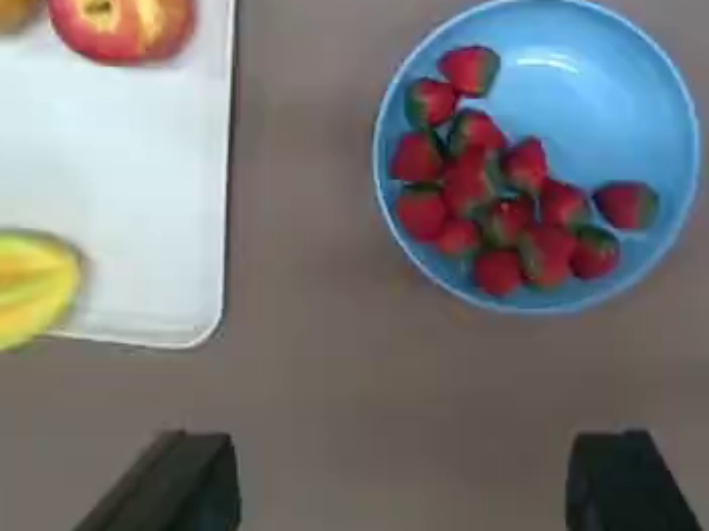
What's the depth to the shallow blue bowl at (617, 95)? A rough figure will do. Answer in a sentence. The shallow blue bowl at (617, 95) is at a depth of 0.46m.
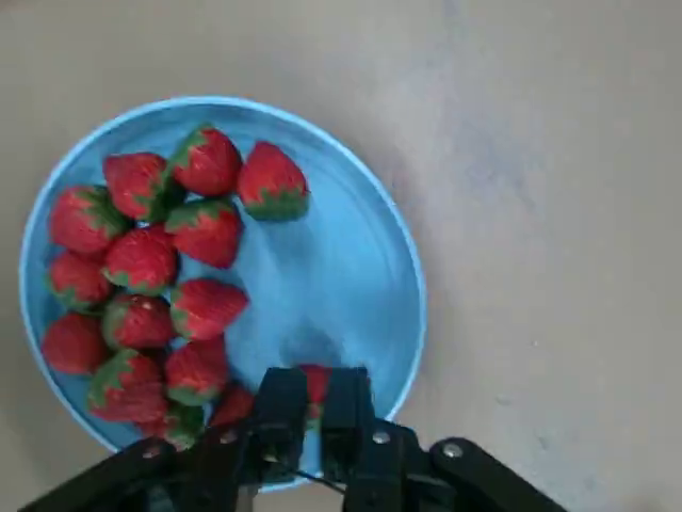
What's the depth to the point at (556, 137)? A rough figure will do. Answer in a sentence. The point at (556, 137) is at a depth of 0.19m.
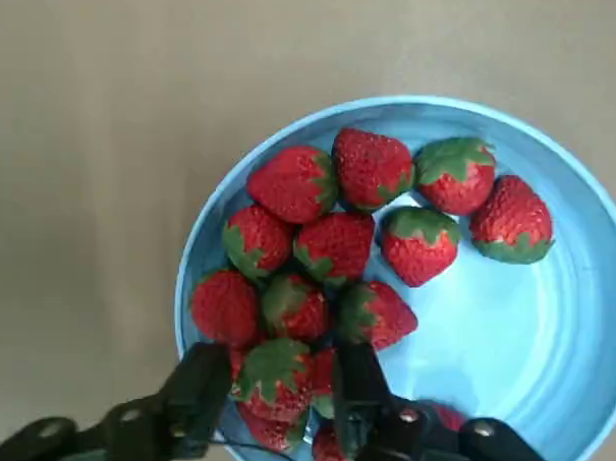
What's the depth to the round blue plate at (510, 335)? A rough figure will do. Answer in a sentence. The round blue plate at (510, 335) is at a depth of 0.18m.
